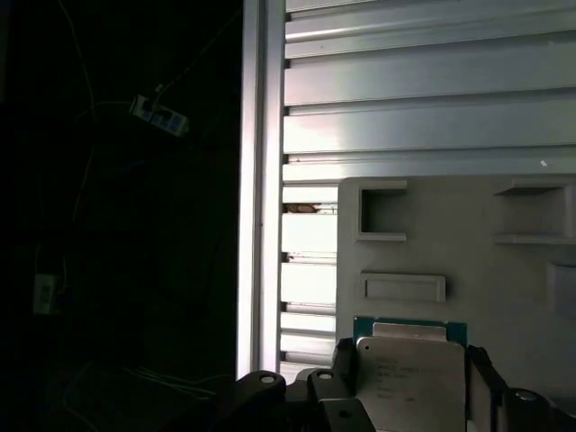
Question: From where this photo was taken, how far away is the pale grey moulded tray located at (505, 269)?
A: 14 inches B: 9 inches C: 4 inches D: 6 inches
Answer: B

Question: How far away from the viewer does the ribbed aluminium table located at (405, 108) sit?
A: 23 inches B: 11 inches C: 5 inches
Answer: B

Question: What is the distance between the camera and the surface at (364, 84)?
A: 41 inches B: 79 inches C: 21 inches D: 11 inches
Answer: D

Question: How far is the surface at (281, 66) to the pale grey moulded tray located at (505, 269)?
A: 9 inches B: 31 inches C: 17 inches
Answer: A

